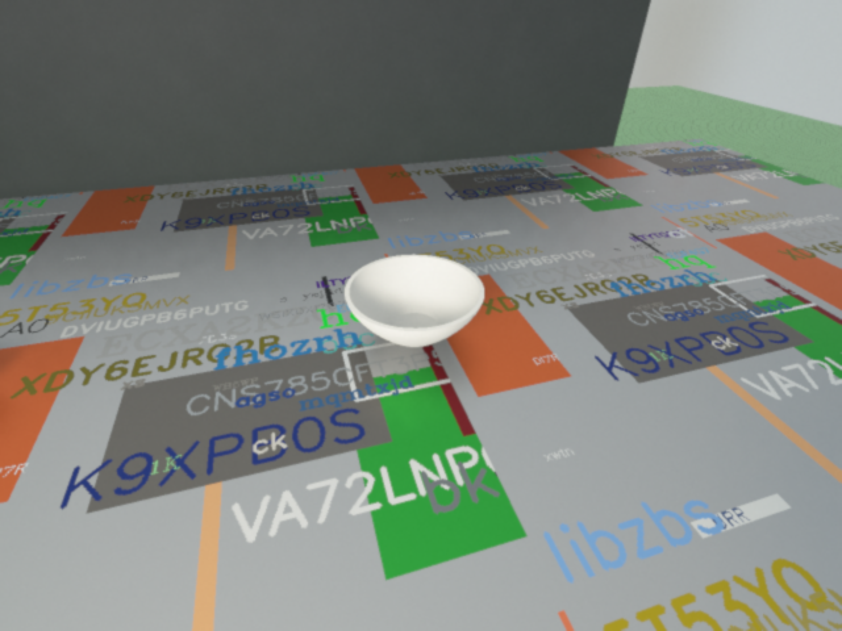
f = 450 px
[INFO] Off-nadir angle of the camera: 54 deg
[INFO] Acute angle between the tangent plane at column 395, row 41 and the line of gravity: 0 deg
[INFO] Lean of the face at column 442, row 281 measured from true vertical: 36 deg
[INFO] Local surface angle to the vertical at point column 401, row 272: 32 deg
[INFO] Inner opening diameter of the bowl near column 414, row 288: 8cm
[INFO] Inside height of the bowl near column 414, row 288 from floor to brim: 3cm
